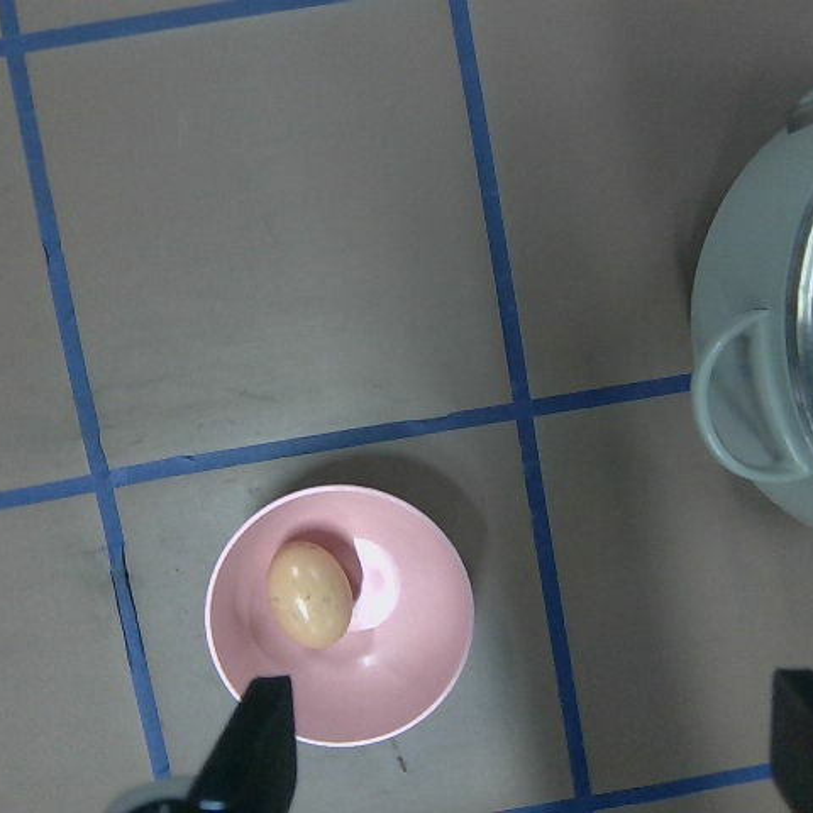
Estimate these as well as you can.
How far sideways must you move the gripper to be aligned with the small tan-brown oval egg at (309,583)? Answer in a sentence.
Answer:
Seen from the wrist camera, the small tan-brown oval egg at (309,583) is offset from the fingertips by 3.7 in left.
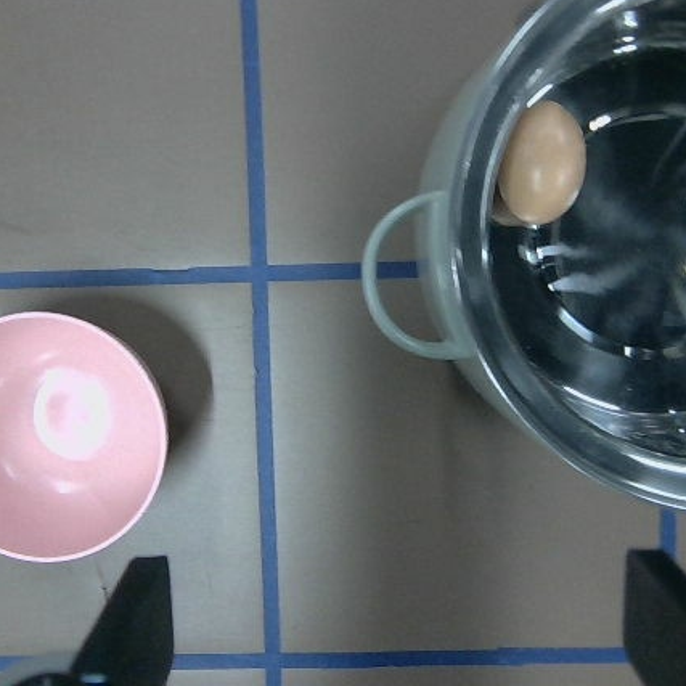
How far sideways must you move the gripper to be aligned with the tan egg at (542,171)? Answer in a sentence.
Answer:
Seen from the wrist camera, the tan egg at (542,171) is offset from the fingertips by 3.5 in right.
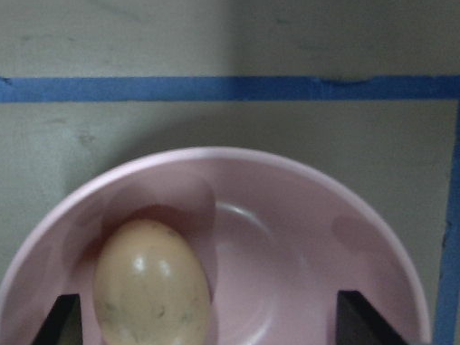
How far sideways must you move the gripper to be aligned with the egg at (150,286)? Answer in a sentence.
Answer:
Seen from the wrist camera, the egg at (150,286) is offset from the fingertips by 0.8 in left.
